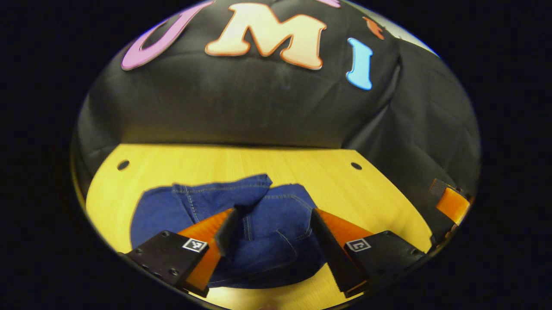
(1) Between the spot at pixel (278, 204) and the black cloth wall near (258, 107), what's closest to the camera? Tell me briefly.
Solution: The spot at pixel (278, 204) is closer.
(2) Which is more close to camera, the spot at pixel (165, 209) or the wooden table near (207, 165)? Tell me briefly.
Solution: Going with the spot at pixel (165, 209).
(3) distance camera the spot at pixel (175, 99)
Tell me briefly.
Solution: It's roughly 26.4cm from the lens.
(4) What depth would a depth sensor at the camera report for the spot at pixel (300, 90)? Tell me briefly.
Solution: That's 33.5cm.
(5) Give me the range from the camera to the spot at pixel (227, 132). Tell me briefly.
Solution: 38.9cm.
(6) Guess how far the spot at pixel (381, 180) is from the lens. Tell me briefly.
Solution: Approximately 38.7cm.
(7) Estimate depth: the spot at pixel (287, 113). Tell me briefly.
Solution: Roughly 38.0cm from the viewpoint.
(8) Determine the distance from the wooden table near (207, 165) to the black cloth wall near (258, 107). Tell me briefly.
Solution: Approximately 22.8cm.
